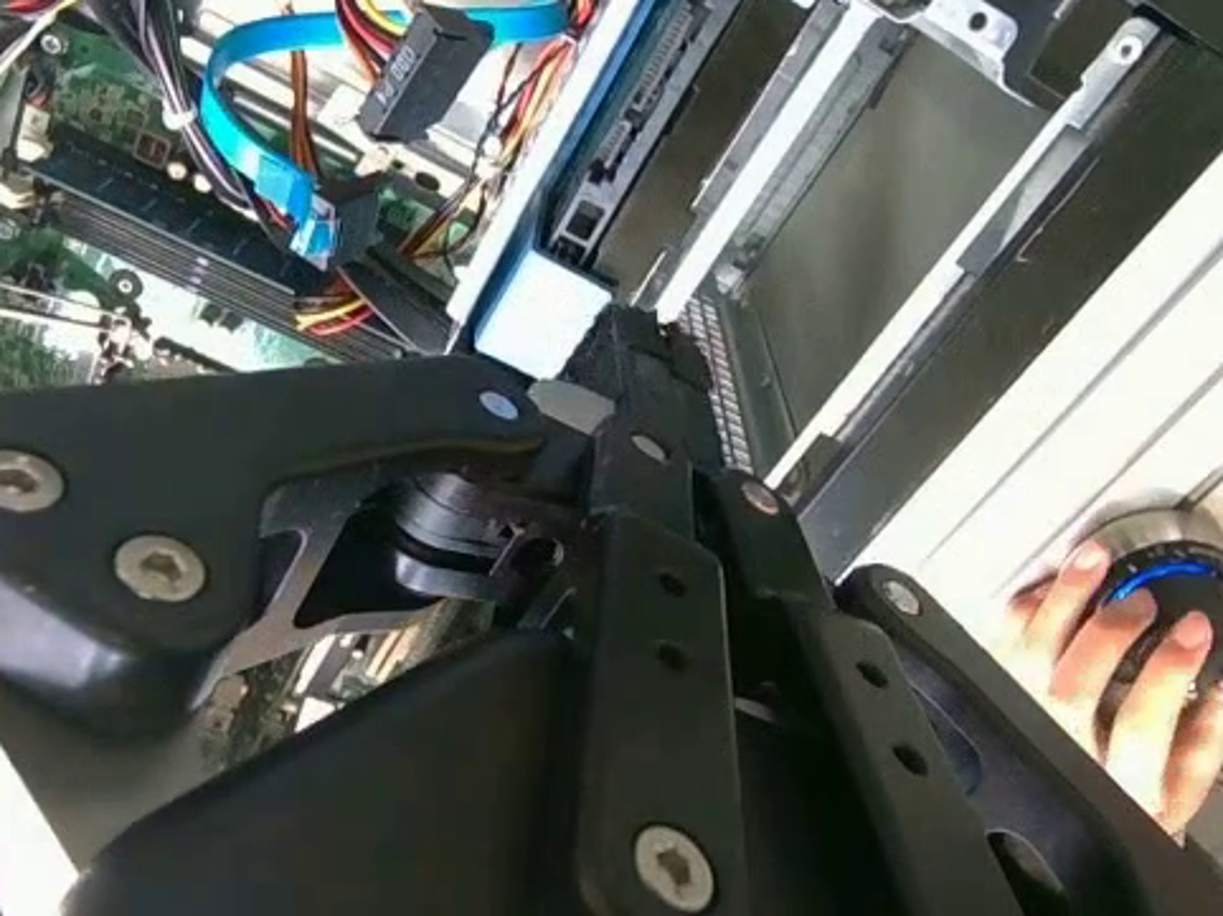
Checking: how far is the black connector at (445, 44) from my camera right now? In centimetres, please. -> 16.0 cm
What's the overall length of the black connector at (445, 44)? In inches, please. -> 1.0 in
